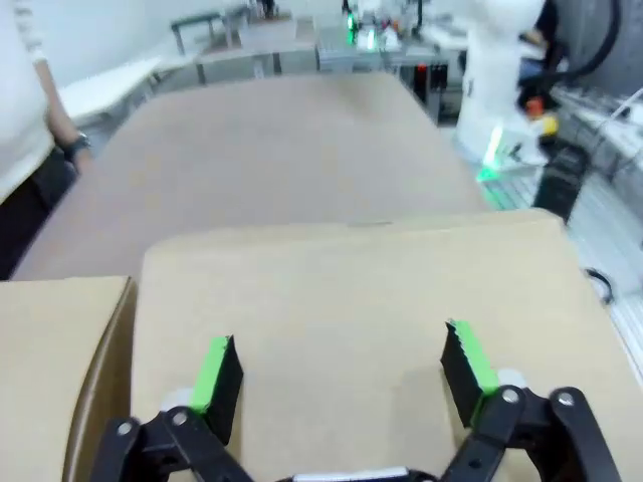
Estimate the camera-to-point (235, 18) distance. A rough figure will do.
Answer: 152 cm
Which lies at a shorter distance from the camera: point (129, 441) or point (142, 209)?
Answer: Point (129, 441)
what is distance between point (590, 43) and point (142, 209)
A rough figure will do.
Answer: 338 cm
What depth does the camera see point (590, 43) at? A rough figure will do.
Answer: 207 cm
